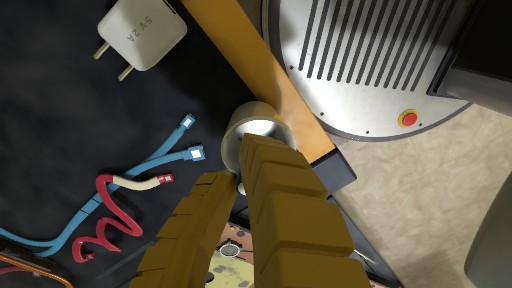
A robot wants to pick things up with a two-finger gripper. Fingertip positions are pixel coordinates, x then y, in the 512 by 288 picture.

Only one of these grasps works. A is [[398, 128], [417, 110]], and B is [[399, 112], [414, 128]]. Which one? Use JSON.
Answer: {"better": "B", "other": "slips"}

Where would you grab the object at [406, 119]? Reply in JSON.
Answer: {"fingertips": [[396, 121], [421, 116]]}

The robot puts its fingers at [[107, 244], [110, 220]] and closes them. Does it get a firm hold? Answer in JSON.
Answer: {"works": true}

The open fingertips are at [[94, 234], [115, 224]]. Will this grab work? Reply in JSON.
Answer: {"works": true}

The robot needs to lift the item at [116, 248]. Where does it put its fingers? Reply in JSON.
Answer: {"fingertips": [[81, 215], [140, 249]]}

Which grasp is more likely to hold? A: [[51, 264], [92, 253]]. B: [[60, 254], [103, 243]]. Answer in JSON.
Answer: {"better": "B", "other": "blocked"}

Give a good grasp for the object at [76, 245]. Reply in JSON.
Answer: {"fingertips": [[69, 253], [95, 245]]}

